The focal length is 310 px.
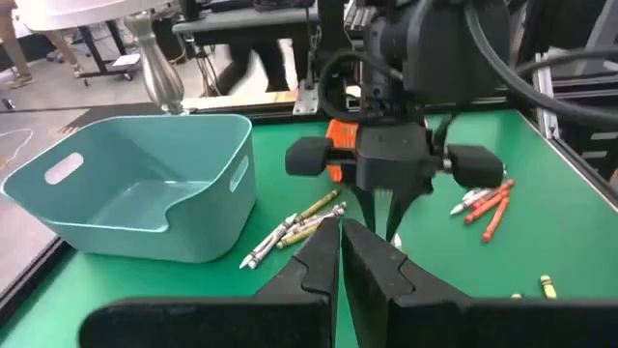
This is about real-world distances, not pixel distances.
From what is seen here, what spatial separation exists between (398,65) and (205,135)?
329 millimetres

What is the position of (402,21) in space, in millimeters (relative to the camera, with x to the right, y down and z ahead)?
(58, -99, 198)

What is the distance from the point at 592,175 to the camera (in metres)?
0.434

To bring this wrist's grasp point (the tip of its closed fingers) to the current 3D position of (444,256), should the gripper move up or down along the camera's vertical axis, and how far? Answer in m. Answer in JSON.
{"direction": "down", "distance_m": 0.072}

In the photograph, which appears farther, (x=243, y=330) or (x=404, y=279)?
(x=404, y=279)

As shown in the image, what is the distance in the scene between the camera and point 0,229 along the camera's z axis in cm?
182.2

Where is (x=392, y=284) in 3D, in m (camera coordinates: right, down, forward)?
(0.016, 0.021, 0.062)

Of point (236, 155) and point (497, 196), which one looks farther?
point (497, 196)

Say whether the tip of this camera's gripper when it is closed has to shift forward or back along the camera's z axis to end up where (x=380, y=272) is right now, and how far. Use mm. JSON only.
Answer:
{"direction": "back", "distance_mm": 42}

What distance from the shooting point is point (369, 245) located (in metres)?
0.083

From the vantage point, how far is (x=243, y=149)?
1.235 ft

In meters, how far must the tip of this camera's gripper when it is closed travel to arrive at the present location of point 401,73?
0.156

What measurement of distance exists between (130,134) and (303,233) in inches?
12.60

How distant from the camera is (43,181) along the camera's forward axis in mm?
401

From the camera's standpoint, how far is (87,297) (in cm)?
36.4

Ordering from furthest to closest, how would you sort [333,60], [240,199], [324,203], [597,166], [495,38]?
[597,166]
[333,60]
[324,203]
[240,199]
[495,38]

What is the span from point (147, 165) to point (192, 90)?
2836 millimetres

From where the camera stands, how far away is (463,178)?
0.259 m

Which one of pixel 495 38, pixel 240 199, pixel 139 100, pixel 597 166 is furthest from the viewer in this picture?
pixel 139 100

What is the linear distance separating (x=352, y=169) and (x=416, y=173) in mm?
75

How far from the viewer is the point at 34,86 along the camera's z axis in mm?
3890

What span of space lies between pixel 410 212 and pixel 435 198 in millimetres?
45

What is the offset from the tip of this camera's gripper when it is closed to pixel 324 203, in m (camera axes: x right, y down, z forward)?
(0.008, 0.018, 0.334)

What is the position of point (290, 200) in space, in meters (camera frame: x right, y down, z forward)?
(-0.032, 0.035, 0.464)

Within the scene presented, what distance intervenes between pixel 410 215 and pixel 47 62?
6259mm

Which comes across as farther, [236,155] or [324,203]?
[324,203]

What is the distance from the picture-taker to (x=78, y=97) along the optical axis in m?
3.433
